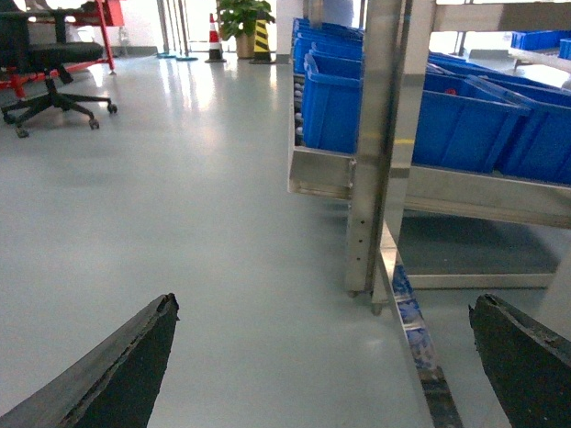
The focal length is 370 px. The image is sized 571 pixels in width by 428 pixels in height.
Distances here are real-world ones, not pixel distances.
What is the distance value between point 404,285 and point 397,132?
27.7 centimetres

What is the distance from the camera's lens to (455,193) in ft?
2.722

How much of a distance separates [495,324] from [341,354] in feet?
2.453

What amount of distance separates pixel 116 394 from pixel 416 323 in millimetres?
585

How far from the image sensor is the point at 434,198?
838 mm

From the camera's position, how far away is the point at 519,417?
8.1 cm

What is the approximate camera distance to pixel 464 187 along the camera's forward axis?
822mm

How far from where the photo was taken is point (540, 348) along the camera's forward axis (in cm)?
7.4

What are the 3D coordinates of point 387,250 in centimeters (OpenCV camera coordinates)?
(21.2, 7.6, 76.0)

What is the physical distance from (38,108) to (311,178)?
2.078m

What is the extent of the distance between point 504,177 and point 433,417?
60.6 centimetres

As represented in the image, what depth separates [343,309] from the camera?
35.07 inches

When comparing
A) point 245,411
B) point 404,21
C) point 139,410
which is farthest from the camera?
point 245,411

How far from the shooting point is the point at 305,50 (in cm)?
157.8

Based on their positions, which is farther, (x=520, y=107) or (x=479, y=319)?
(x=520, y=107)

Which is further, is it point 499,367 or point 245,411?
point 245,411

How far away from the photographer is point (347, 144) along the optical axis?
821mm

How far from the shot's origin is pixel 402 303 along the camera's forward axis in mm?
629

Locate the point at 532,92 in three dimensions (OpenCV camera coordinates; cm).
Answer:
(74.4, -36.7, 110.1)

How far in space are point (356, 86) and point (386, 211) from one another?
26.2cm

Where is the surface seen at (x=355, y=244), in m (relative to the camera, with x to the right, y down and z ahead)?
(0.160, 0.071, 0.836)

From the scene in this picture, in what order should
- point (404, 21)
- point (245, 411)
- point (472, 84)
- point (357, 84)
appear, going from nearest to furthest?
point (404, 21)
point (245, 411)
point (357, 84)
point (472, 84)

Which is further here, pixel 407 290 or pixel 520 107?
pixel 520 107
